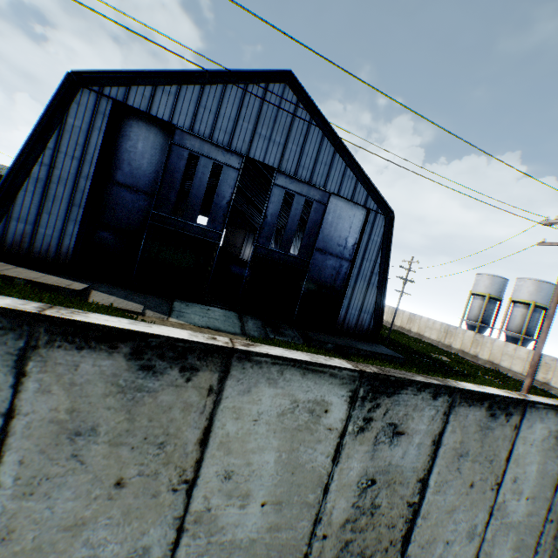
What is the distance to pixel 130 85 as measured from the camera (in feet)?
53.7

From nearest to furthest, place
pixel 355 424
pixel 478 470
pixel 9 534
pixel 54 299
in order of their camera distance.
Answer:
1. pixel 9 534
2. pixel 355 424
3. pixel 478 470
4. pixel 54 299

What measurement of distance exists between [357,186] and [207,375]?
74.1ft

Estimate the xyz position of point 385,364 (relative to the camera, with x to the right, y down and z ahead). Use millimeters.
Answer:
(7154, 5694, 18688)

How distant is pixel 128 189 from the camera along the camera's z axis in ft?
57.5

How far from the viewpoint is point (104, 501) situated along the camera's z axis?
195cm

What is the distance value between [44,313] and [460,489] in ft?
14.3

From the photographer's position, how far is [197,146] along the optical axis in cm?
1788

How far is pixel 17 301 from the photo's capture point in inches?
69.8

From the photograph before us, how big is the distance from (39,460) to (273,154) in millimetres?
20451

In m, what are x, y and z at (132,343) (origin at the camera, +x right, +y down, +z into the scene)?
(-0.99, 0.44, 1.88)

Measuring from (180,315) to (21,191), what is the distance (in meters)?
11.0

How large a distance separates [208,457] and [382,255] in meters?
23.5

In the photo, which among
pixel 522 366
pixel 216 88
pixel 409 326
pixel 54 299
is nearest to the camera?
pixel 54 299

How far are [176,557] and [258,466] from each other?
0.90m

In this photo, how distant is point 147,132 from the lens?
17.5 meters

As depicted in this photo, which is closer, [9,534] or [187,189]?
[9,534]

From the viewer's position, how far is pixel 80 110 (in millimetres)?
15852

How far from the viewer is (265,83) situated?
18781 mm

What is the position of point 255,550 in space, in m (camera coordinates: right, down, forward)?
(-0.21, 2.33, 2.39)

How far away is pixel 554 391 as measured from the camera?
27.7 meters

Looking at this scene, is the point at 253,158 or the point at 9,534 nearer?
the point at 9,534

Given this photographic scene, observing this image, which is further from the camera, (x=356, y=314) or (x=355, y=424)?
(x=356, y=314)
